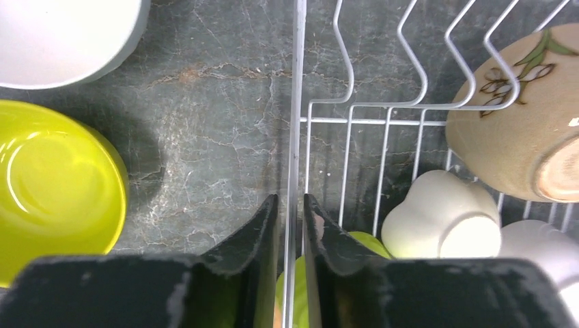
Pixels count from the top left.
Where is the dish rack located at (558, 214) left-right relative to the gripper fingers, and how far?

Right by 280 mm.

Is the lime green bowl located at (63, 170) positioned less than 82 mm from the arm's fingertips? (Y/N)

N.

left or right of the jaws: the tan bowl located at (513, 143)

Right.

